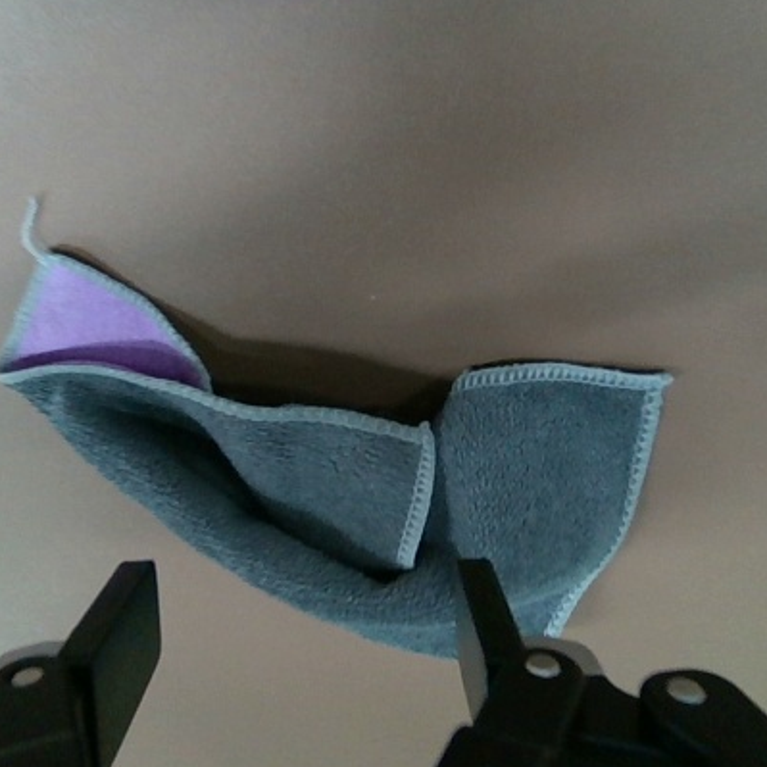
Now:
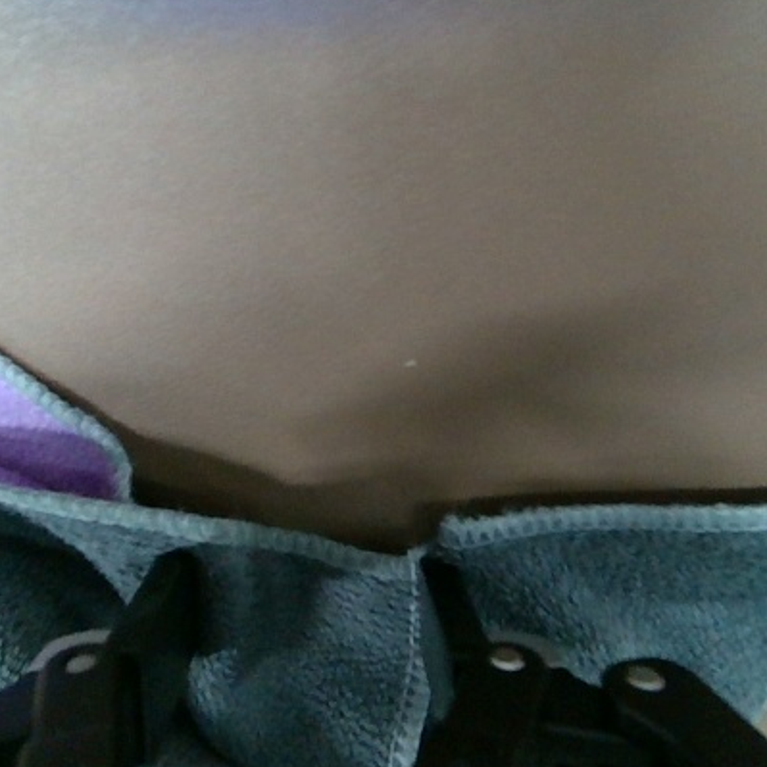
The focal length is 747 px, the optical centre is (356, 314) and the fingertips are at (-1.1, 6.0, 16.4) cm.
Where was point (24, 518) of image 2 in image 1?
[152, 400]
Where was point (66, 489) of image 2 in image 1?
[177, 380]
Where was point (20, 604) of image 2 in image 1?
[155, 451]
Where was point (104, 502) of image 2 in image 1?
[199, 391]
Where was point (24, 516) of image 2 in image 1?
[154, 397]
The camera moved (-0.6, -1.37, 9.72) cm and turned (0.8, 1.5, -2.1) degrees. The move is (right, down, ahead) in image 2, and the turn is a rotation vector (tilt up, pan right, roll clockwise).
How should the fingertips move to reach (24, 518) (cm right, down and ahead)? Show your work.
Same point in image 1: (152, 400)
Lens distortion: small
Without the rotation = (152, 400) rotated by (-0.8, -1.5, 2.1) degrees = (127, 403)
Disparity in y = 403 - 518 = -115 px
Pixels from centre = 403 - 314 = 89 px
Depth = (focal length * move down - pixels from centre * move ahead) / disparity = (747 * (-1.37) - 89 * 9.72) / (-115) = (-1023.39 - 865.08) / (-115) = -1888.47 / (-115) = 16.4 cm
Right of the camera = (x - centre x) * depth / focal length = (24 - 356) * 16.4 / 747 = -7.3 cm
Down from the camera = (y - centre y) * depth / focal length = (518 - 314) * 16.4 / 747 = 4.5 cm
Offset = (right, down, depth) - fingertips = (-7.3, 4.5, 16.4) - (-1.1, 6.0, 16.4) = (-6.2, -1.5, 0.0) cm
Between the fingers? no
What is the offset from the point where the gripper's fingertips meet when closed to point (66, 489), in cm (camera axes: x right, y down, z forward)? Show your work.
Same point in image 1: (177, 380)
Lens distortion: small
Without the rotation = (177, 380) rotated by (-0.8, -1.5, 2.1) degrees = (153, 384)
Disparity in y = 384 - 489 = -105 px
Pixels from centre = 384 - 314 = 70 px
Depth = (focal length * move down - pixels from centre * move ahead) / disparity = (747 * (-1.37) - 70 * 9.72) / (-105) = (-1023.39 - 680.4) / (-105) = -1703.79 / (-105) = 16.2 cm
Right of the camera = (x - centre x) * depth / focal length = (66 - 356) * 16.2 / 747 = -6.3 cm
Down from the camera = (y - centre y) * depth / focal length = (489 - 314) * 16.2 / 747 = 3.8 cm
Offset = (right, down, depth) - fingertips = (-6.3, 3.8, 16.2) - (-1.1, 6.0, 16.4) = (-5.2, -2.2, -0.2) cm
Between the fingers? no
